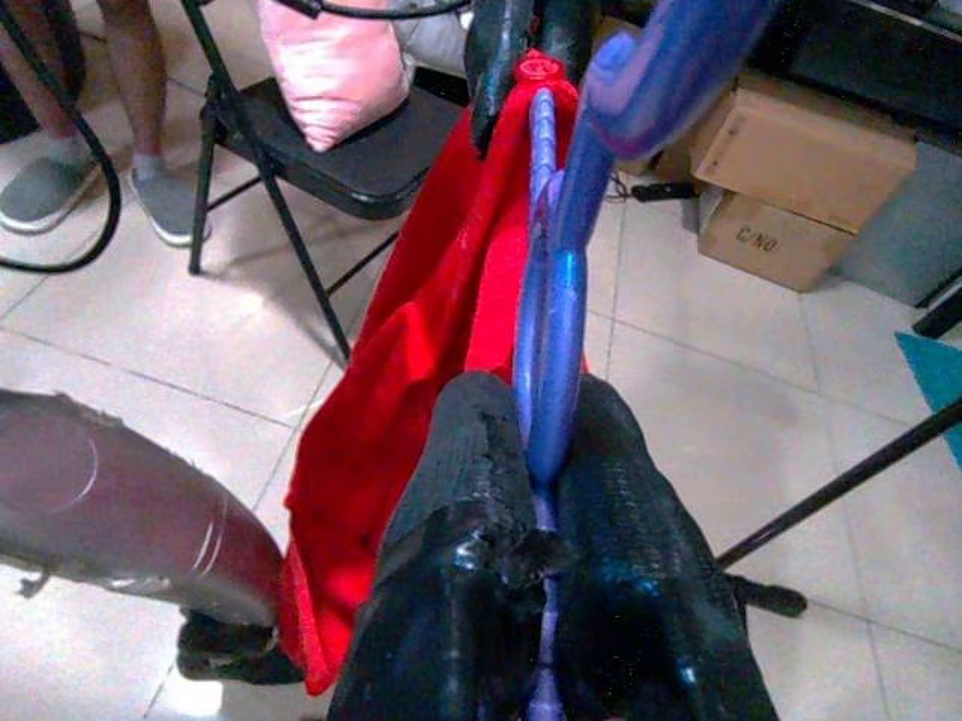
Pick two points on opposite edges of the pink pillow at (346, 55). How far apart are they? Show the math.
True size ≈ 19.7 cm
Edge pixels: (279, 79), (395, 39)
Apparent size = √((395 - 279)² + (79 - 39)²) = 123 px
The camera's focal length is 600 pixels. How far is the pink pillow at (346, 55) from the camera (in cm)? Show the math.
Depth = focal length · true size / apparent size = 600 · 19.7 / 123 = 96.1 cm
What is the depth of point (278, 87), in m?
0.99
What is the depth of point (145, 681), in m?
0.78
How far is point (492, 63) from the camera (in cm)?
15.3
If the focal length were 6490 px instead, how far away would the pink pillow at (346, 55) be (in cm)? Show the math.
Depth = focal length · true size / apparent size = 6490 · 19.7 / 123 = 1039.5 cm
